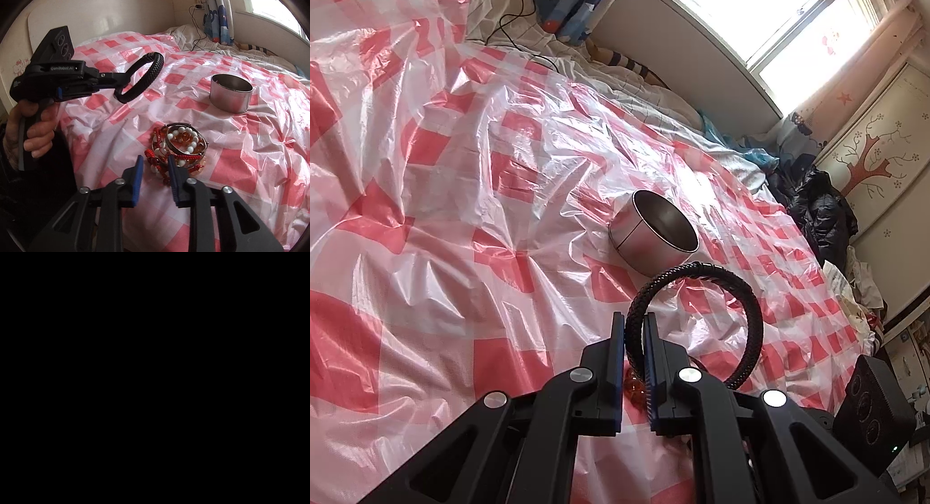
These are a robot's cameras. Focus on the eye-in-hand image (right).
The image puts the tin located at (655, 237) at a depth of 28 cm.
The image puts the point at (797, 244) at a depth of 82 cm.
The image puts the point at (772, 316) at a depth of 44 cm.
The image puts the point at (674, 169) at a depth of 61 cm.
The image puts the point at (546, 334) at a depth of 17 cm.
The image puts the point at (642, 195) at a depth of 34 cm.
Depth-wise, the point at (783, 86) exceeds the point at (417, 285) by 107 cm.
